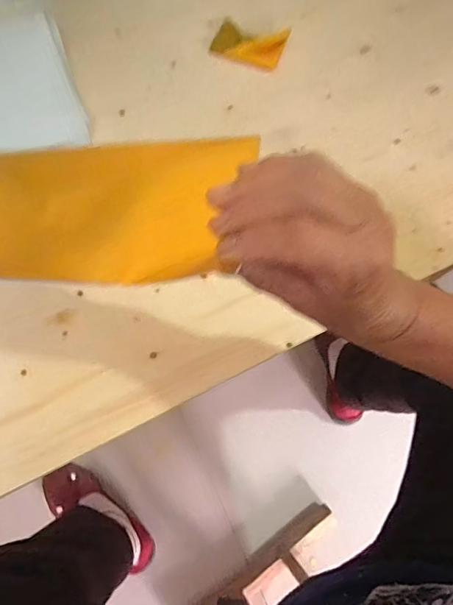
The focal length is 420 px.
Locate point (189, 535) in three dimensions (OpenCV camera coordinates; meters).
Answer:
(-0.067, 0.419, 0.759)

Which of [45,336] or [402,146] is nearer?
[45,336]

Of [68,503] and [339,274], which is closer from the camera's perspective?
[339,274]

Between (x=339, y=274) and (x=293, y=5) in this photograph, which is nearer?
(x=339, y=274)

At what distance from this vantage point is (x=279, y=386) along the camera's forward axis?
0.841 meters

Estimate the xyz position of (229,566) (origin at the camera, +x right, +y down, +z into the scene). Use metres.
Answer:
(0.006, 0.459, 0.734)

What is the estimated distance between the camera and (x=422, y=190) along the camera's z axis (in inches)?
20.99

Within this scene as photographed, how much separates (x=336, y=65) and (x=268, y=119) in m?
0.147

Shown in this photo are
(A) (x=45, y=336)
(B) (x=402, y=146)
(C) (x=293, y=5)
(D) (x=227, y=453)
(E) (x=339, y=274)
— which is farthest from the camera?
(D) (x=227, y=453)

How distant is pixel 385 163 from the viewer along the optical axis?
0.548m

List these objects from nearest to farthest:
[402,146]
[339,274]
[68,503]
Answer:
[339,274] < [402,146] < [68,503]

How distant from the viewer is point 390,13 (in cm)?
66.1

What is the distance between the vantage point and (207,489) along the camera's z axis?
2.559 ft

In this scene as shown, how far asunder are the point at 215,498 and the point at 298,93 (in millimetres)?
685

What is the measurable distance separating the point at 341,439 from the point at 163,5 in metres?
0.799

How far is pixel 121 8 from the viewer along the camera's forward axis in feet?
2.062

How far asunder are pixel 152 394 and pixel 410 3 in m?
0.709

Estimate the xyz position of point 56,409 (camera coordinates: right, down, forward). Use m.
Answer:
(-0.172, 0.108, 0.427)

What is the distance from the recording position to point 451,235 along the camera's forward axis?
1.672 feet

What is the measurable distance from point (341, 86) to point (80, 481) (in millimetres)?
758

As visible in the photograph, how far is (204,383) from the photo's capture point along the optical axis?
434 mm

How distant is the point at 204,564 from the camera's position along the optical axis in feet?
2.427

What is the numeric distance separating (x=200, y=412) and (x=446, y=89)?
2.176 ft
